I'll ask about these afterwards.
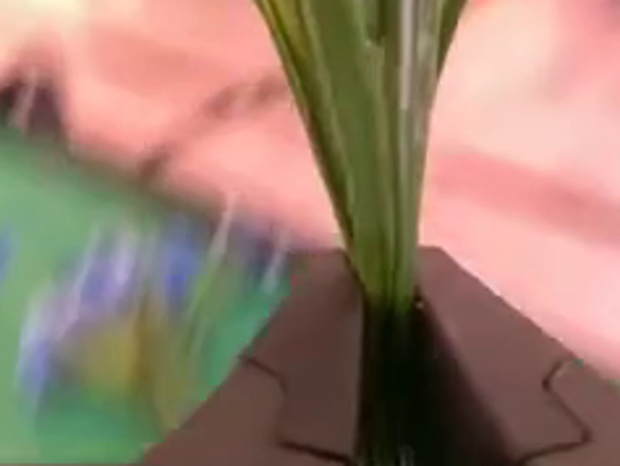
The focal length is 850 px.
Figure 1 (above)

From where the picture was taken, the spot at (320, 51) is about 9.2 cm away.
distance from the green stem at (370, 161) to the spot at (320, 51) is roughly 1.4 cm
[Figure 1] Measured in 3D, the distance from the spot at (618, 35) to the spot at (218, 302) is 240.4 cm.
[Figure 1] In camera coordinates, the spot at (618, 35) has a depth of 259.1 cm.
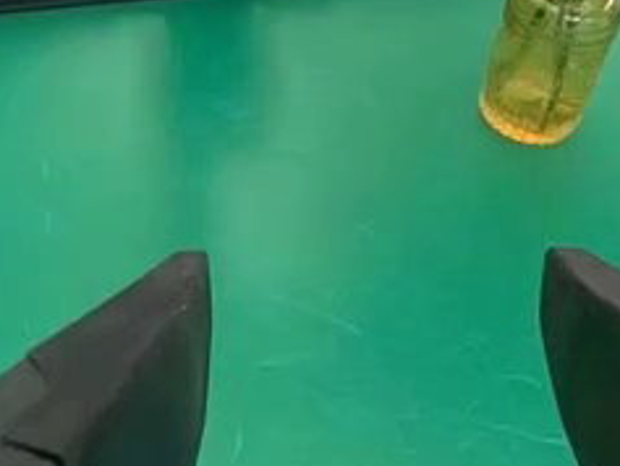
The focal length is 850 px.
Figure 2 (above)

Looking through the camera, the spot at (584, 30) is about 46.4 cm away.
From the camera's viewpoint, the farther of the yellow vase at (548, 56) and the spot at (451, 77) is the spot at (451, 77).
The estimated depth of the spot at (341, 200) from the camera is 48.6 cm.
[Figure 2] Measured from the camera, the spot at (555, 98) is 50.2 cm away.
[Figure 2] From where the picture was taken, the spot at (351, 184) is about 49.4 cm away.
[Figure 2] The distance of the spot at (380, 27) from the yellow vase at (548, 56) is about 14.4 cm.
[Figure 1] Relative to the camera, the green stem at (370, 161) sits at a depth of 9.6 cm.
